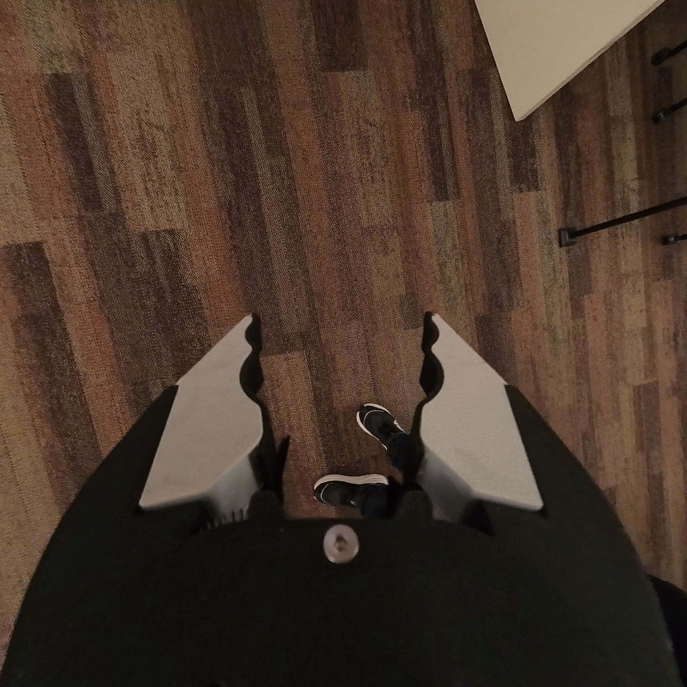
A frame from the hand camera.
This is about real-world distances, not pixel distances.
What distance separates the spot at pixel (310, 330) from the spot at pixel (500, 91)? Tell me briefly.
Just about 1.287 m.
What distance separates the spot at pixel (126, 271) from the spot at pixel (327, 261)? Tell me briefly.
Just about 0.695 m.
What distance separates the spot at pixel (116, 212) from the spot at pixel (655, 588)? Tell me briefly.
Just about 1.456 m.
